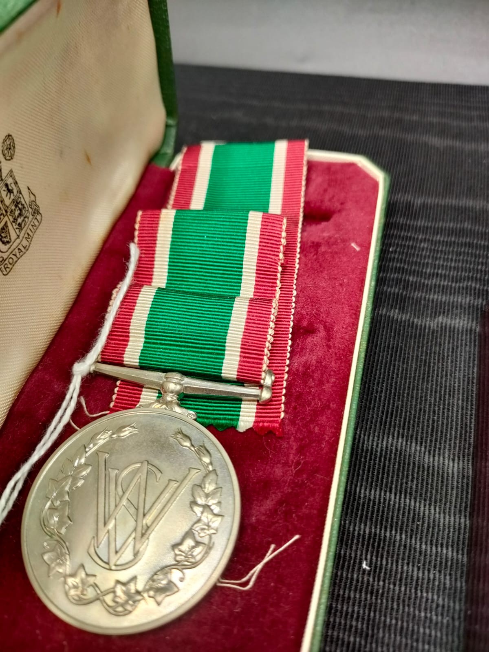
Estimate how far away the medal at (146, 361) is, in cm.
10.3
